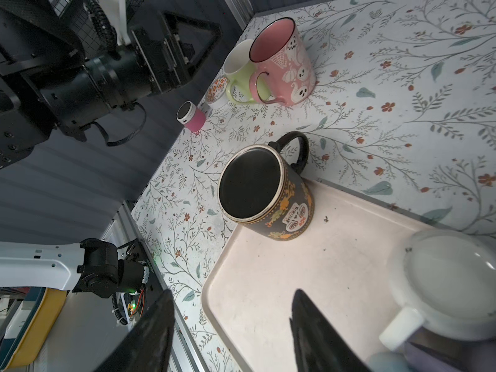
(1) If one arm comes in from the left edge of the photo and another from the right, which arm is farther from the tray at (x=331, y=262), right or left?
(A) left (B) right
Solution: (A)
(2) Compared with the left side of the image, does the right side show more or less of the tray at (x=331, y=262)?
(A) more (B) less
Solution: (A)
